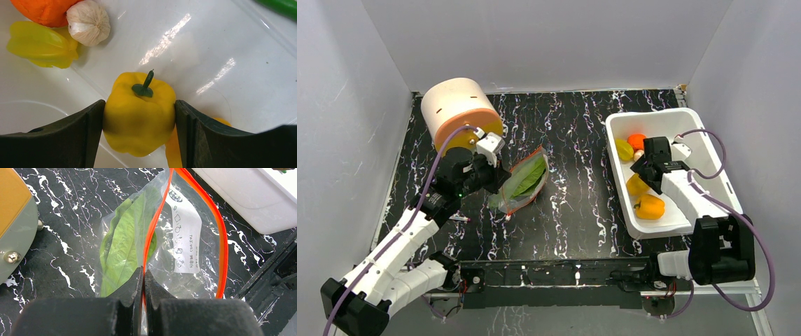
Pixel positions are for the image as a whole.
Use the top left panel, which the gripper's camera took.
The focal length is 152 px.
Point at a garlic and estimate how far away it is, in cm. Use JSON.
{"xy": [88, 21], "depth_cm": 16.2}
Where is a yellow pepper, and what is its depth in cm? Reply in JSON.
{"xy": [138, 123], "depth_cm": 12.0}
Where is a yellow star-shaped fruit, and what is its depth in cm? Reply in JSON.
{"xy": [42, 43], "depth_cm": 16.4}
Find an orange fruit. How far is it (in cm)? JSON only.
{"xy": [42, 10], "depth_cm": 14.7}
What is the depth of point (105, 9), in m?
0.19
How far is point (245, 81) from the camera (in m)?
0.18
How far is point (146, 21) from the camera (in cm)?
18.5
